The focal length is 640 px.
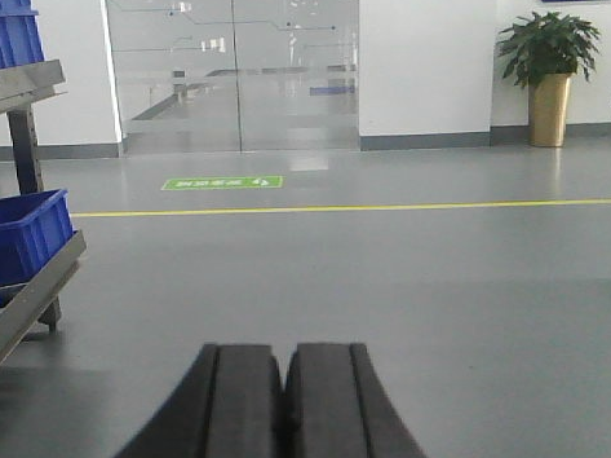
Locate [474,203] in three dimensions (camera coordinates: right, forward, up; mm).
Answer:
(916, 3518, 138)

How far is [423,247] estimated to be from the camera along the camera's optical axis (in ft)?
9.548

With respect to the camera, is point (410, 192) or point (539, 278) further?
point (410, 192)

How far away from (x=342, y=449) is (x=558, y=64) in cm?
504.7

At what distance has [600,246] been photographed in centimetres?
286.6

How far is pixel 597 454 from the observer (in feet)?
5.189

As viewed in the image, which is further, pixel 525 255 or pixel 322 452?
pixel 525 255

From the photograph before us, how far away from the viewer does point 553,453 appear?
5.195ft

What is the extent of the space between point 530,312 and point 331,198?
161.1cm

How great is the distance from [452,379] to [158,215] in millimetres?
2087

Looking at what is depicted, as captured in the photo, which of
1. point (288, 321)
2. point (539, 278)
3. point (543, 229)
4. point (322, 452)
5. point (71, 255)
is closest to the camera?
point (322, 452)

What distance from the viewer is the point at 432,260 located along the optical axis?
275.4 centimetres

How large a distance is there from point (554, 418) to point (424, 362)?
0.395m

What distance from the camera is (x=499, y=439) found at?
1640mm

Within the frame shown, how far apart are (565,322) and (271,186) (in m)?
2.156

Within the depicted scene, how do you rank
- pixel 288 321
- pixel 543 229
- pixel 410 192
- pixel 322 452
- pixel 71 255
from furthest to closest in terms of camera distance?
pixel 410 192, pixel 543 229, pixel 288 321, pixel 71 255, pixel 322 452

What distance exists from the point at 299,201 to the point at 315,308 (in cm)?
137.8

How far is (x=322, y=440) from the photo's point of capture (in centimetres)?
9.2

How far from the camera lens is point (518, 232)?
3.064m

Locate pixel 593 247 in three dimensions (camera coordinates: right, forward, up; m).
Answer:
(1.242, 2.852, -0.079)

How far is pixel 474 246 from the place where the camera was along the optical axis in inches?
114.59

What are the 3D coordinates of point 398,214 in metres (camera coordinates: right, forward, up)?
(0.488, 3.382, 0.079)

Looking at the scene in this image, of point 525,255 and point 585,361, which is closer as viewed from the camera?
point 585,361
